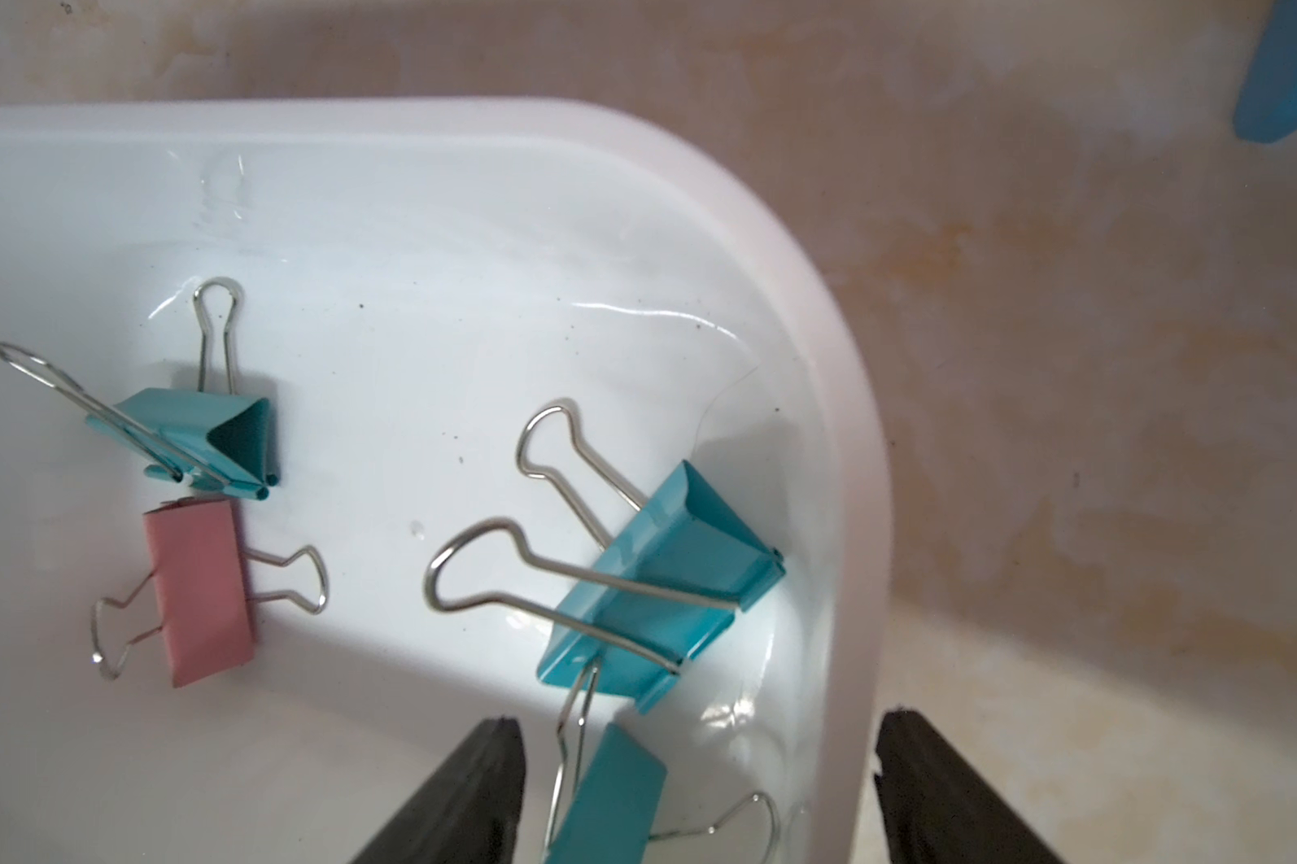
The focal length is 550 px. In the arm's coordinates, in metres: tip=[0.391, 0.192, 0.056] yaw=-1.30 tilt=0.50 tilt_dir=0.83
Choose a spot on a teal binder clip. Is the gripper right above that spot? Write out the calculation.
Teal binder clip: pixel (684, 565)
Spot straight below the gripper: (741, 653)
Offset right in the image: about -0.012 m
Offset up in the image: about 0.023 m
Image right, in the arm's axes = (cos(yaw), sin(yaw)) = (cos(-1.30), sin(-1.30)) = (0.267, -0.964)
Image up, in the arm's axes = (-sin(yaw), cos(yaw)) = (0.964, 0.267)
Move = offset right * image right + offset up * image up = -0.012 * (0.267, -0.964) + 0.023 * (0.964, 0.267) = (0.019, 0.018) m
Target = tip + move = (0.391, 0.192) + (0.019, 0.018) = (0.410, 0.210) m
Length of the move = sqrt(0.019^2 + 0.018^2) = 0.026 m
Lined up (within 0.02 m)? 0.026 >= 0.02, so no
